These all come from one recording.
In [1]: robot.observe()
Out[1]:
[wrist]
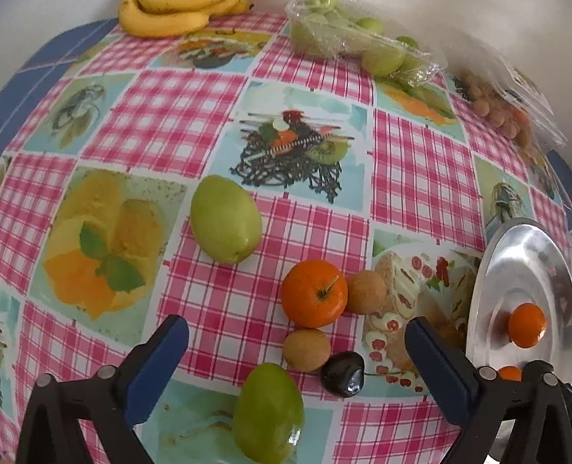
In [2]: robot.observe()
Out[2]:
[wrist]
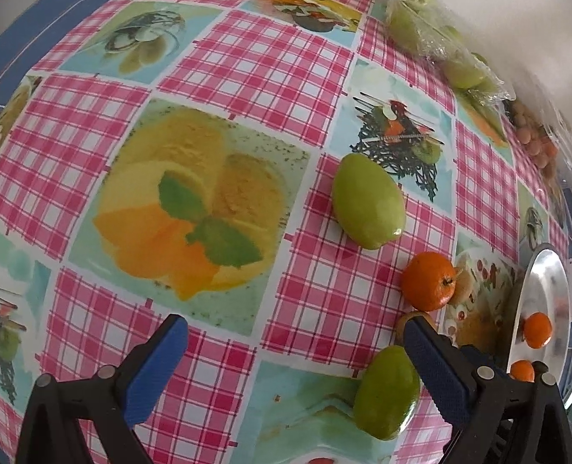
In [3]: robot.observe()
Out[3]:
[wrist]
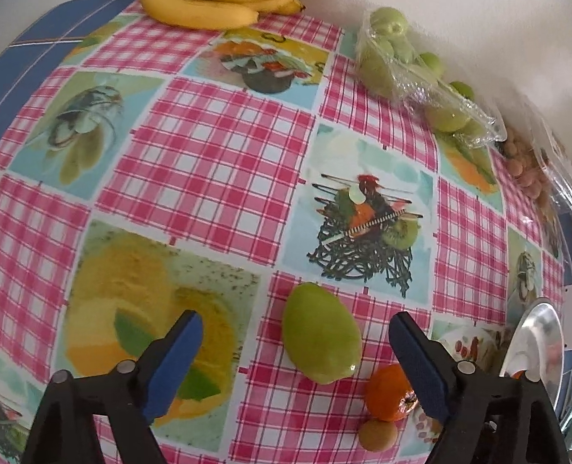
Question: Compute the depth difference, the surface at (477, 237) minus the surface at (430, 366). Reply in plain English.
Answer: Roughly 5 inches farther from the camera.

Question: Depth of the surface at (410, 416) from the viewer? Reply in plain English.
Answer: The depth is 6 inches.

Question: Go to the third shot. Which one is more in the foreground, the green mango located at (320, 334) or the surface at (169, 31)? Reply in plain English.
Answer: The green mango located at (320, 334) is nearer the lens.

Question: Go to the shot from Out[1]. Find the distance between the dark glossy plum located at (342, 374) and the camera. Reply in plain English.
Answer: That's 5 inches.

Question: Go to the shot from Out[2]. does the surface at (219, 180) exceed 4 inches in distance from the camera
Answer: Yes

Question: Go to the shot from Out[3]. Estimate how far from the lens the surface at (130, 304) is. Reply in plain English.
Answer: The surface at (130, 304) sits about 5 inches away.

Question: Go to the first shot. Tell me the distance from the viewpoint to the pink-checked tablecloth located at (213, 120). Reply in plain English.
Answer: Somewhere near 8 inches.

